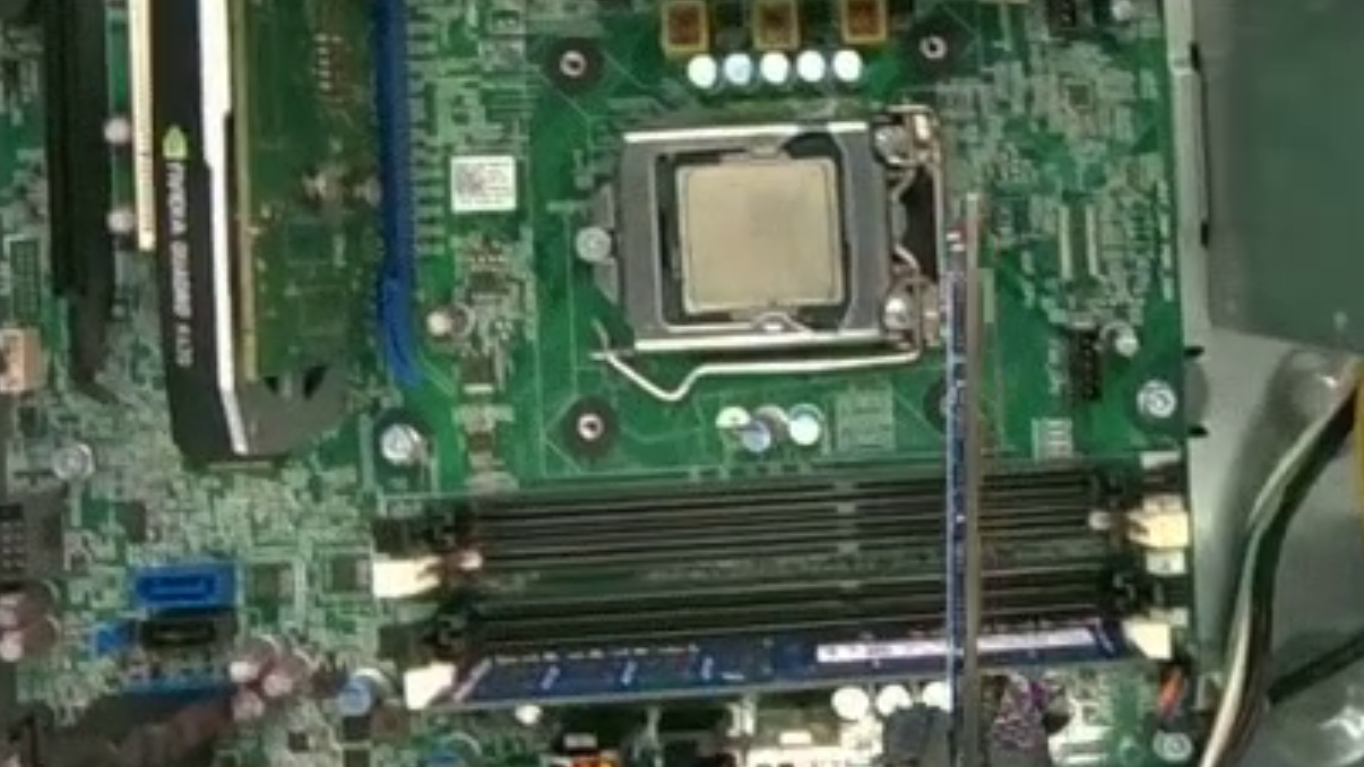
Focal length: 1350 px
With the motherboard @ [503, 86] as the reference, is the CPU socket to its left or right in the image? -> right
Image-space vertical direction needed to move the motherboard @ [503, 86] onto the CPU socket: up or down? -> down
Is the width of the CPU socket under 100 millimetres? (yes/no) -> yes
